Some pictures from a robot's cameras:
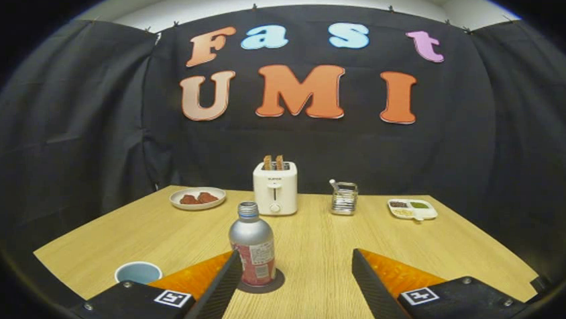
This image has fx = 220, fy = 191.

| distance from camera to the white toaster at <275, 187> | 67.4 cm |
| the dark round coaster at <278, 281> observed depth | 35.9 cm |
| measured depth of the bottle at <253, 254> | 30.8 cm |
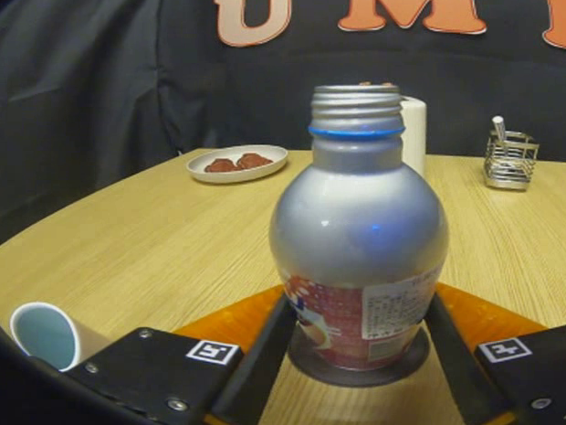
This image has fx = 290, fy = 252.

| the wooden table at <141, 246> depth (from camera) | 38.5 cm |
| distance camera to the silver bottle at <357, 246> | 8.9 cm |
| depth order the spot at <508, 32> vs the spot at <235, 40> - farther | The spot at <235, 40> |
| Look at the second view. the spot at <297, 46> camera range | 71.8 cm |
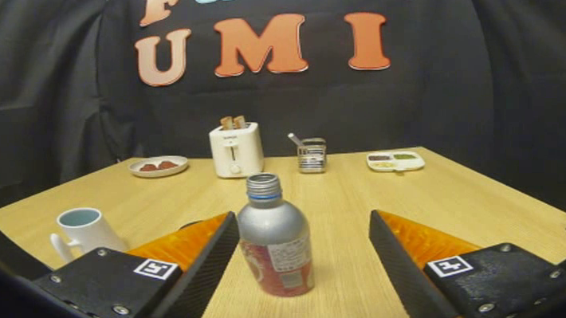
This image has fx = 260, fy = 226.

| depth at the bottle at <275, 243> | 23.4 cm |
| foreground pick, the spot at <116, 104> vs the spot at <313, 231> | The spot at <313, 231> |
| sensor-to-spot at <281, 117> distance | 99.2 cm |
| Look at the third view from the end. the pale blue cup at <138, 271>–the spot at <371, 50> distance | 116.1 cm |
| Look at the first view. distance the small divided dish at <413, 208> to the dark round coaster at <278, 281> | 58.7 cm |
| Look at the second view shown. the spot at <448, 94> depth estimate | 60.0 cm |
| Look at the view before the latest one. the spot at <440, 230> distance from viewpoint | 9.5 cm |
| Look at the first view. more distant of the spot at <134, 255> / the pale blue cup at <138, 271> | The spot at <134, 255> |
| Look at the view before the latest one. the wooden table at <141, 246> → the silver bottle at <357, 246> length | 37.7 cm |
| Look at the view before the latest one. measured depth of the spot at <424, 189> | 9.6 cm |
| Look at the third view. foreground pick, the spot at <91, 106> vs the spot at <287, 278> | The spot at <287, 278> |
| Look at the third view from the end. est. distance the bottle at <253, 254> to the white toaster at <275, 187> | 37.3 cm |
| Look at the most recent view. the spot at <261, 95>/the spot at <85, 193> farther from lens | The spot at <261, 95> |
